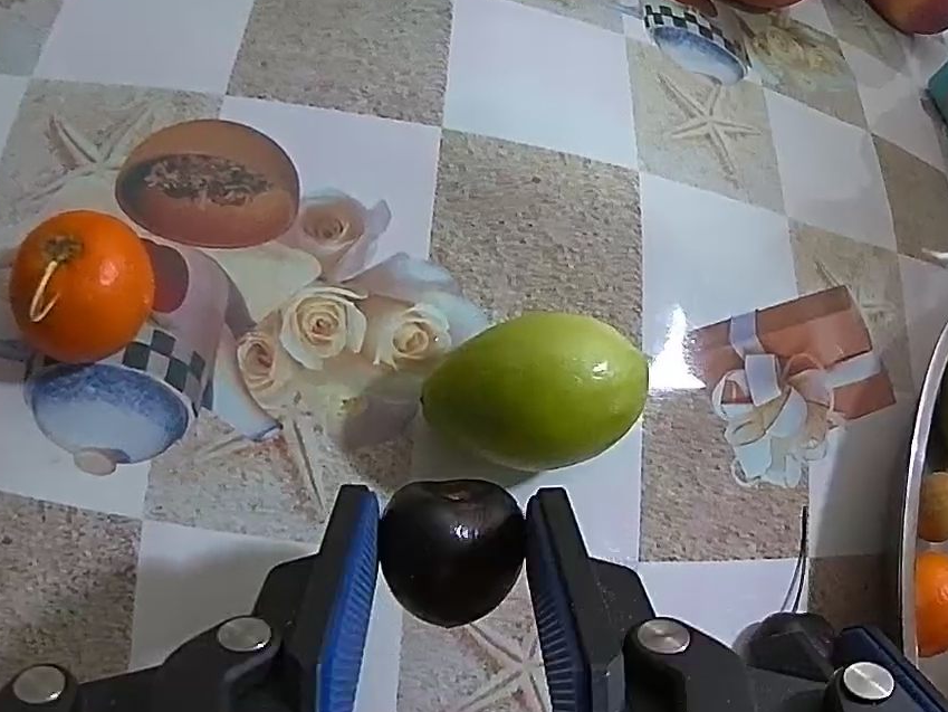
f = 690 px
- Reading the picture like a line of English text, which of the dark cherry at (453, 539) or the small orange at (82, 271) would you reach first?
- The small orange
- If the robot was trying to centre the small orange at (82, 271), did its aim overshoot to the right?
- Yes
